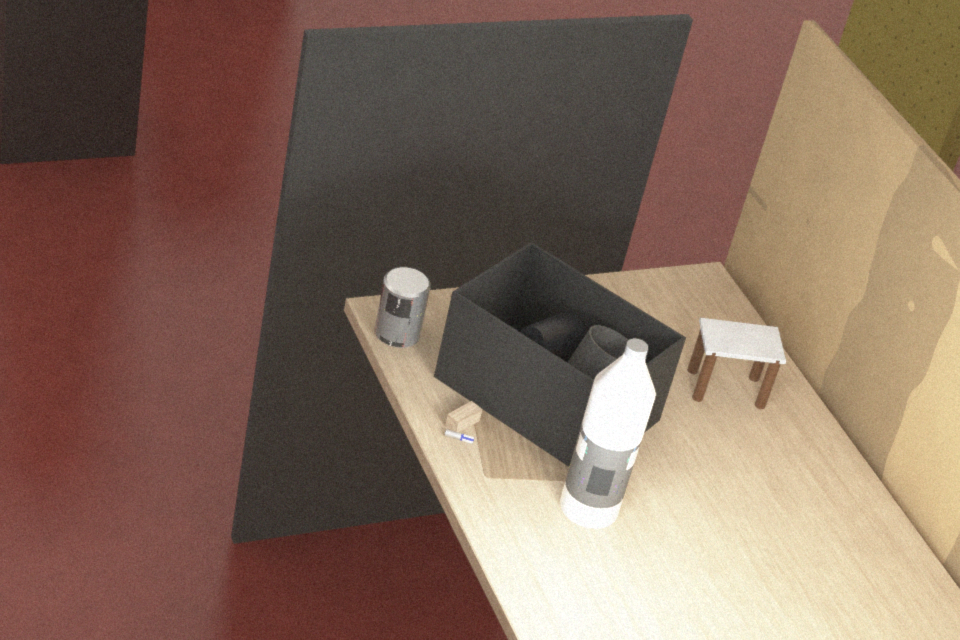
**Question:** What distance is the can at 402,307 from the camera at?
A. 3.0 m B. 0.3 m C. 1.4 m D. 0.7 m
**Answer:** A.

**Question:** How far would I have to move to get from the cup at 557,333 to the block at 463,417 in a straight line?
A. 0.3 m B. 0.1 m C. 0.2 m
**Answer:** C.

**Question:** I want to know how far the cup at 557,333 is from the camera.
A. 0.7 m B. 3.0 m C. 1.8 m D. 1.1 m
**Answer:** B.

